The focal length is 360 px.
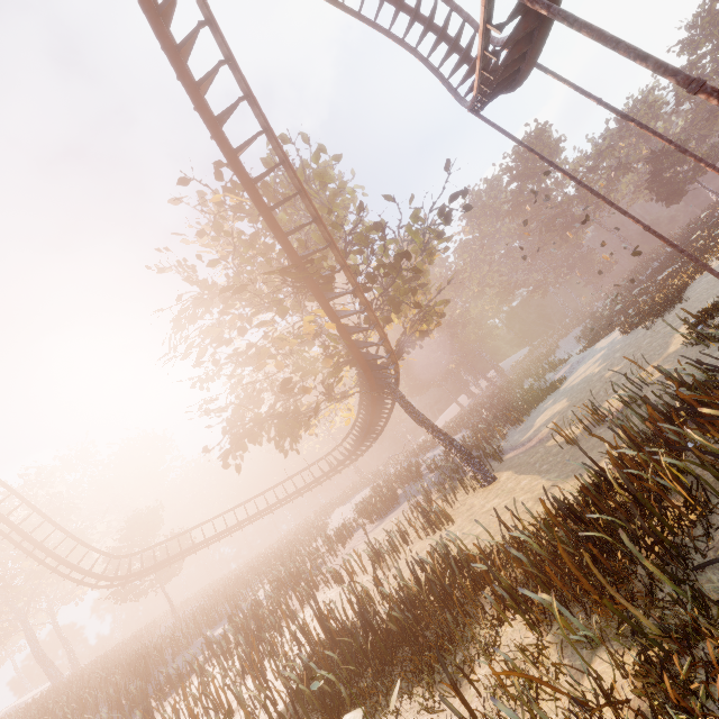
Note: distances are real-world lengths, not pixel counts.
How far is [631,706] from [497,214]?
85.3 meters

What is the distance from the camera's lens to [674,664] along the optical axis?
3.48 m

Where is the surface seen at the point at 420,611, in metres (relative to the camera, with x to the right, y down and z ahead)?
(1.53, 6.29, 8.97)

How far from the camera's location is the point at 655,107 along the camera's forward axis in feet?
182

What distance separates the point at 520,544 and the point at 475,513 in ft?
16.7

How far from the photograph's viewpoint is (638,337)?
742 inches

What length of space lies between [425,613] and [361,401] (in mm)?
15925

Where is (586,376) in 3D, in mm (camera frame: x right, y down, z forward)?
(13220, 1012, 20891)

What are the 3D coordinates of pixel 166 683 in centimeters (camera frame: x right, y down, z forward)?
(-815, 1371, 1520)

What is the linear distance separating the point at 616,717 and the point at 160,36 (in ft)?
51.4

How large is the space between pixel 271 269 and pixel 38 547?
77.8 ft

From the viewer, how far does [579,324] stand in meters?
56.3

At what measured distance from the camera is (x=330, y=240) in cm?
1202

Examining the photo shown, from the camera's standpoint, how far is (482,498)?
584 inches

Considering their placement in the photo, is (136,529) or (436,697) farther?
(136,529)

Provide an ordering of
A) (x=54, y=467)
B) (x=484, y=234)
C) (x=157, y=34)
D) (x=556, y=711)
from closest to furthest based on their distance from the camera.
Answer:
(x=556, y=711)
(x=157, y=34)
(x=54, y=467)
(x=484, y=234)

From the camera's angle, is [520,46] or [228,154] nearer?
[520,46]

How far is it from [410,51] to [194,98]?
12.2 meters

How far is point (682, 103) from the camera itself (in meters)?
48.3

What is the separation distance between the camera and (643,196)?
5906 cm

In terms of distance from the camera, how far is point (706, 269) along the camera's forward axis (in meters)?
11.5

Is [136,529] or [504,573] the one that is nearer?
[504,573]

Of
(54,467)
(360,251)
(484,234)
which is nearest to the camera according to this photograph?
(360,251)
